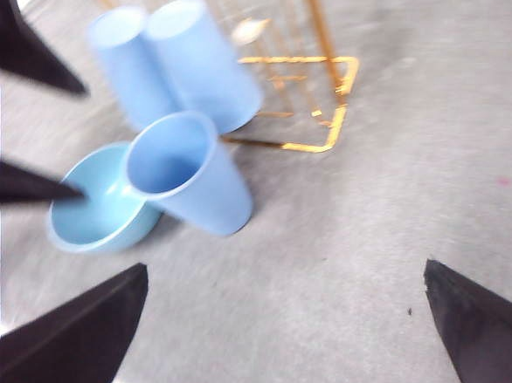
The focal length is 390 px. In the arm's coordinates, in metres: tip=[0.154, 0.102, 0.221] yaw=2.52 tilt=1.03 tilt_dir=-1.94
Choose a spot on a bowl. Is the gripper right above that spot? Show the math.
Bowl: at (114, 218)
Going straight down, the gripper lands at: (395, 378)
Error right in the picture ~ -0.274 m
Error up in the picture ~ 0.164 m
Picture right, in the arm's axes = (cos(yaw), sin(yaw)) = (cos(2.52), sin(2.52)) = (-0.813, 0.582)
Picture up, in the arm's axes = (-sin(yaw), cos(yaw)) = (-0.582, -0.813)
Move = error right * picture right + error up * picture up = -0.274 * (-0.813, 0.582) + 0.164 * (-0.582, -0.813) = (0.127, -0.293) m
New position = tip + move = (0.154, 0.102) + (0.127, -0.293) = (0.281, -0.191) m
Length of the move = sqrt(0.127**2 + (-0.293)**2) = 0.319 m
Lined up (within 0.02 m)? 0.319 >= 0.02, so no
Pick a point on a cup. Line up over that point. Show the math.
Cup: at (179, 167)
Going straight down, the gripper lands at: (395, 378)
Error right in the picture ~ -0.161 m
Error up in the picture ~ 0.174 m
Picture right, in the arm's axes = (cos(yaw), sin(yaw)) = (cos(2.52), sin(2.52)) = (-0.813, 0.582)
Picture up, in the arm's axes = (-sin(yaw), cos(yaw)) = (-0.582, -0.813)
Move = error right * picture right + error up * picture up = -0.161 * (-0.813, 0.582) + 0.174 * (-0.582, -0.813) = (0.030, -0.235) m
New position = tip + move = (0.154, 0.102) + (0.030, -0.235) = (0.184, -0.133) m
Length of the move = sqrt(0.030**2 + (-0.235)**2) = 0.237 m
Lined up to begin with (within 0.02 m)? 0.237 >= 0.02, so no
